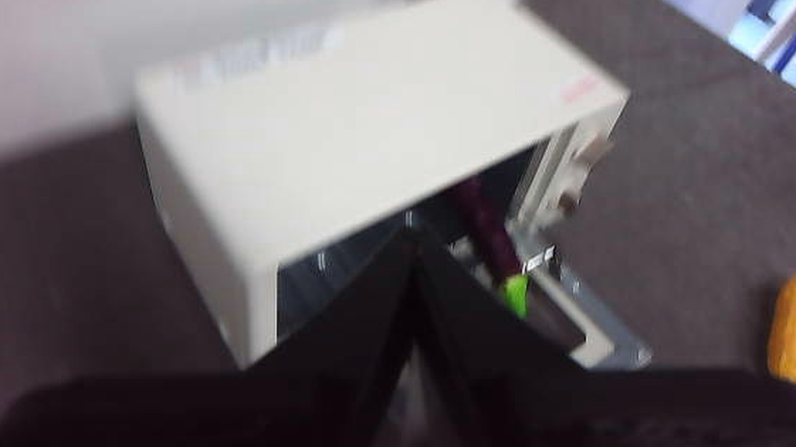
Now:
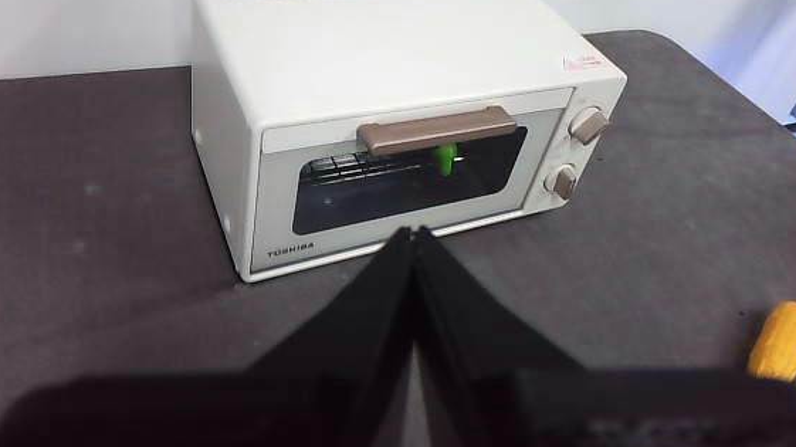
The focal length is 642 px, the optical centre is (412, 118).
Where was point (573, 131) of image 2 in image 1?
[575, 158]
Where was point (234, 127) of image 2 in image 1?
[220, 252]
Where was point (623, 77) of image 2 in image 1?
[621, 96]
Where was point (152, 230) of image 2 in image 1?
[142, 338]
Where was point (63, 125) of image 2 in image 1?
[11, 225]
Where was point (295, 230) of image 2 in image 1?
hidden
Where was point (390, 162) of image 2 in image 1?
hidden
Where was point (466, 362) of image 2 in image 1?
on the gripper
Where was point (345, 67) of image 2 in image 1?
[330, 158]
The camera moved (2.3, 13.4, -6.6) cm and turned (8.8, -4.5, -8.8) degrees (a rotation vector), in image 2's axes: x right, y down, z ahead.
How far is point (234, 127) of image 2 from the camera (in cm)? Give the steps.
Same point in image 1: (220, 252)
Lens distortion: small
With the camera's turn undone = (220, 252) rotated by (-8.8, 4.5, 8.8) degrees = (241, 326)
Disparity in y = 326 − 127 = 199 px
Pixels from centre = 326 − 118 = 208 px
Depth = (focal length × move down − pixels from centre × move ahead) ÷ disparity = (642 × 13.4 − 208 × (-6.6)) ÷ 199 = (8602.8 − (-1372.8)) ÷ 199 = 9975.6 ÷ 199 = 50.1 cm
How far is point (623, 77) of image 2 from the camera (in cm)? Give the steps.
Same point in image 1: (621, 96)
Lens distortion: small
With the camera's turn undone = (621, 96) rotated by (-8.8, 4.5, 8.8) degrees = (674, 233)
Disparity in y = 233 − 77 = 156 px
Pixels from centre = 233 − 118 = 115 px
Depth = (focal length × move down − pixels from centre × move ahead) ÷ disparity = (642 × 13.4 − 115 × (-6.6)) ÷ 156 = (8602.8 − (-759)) ÷ 156 = 9361.8 ÷ 156 = 60.0 cm
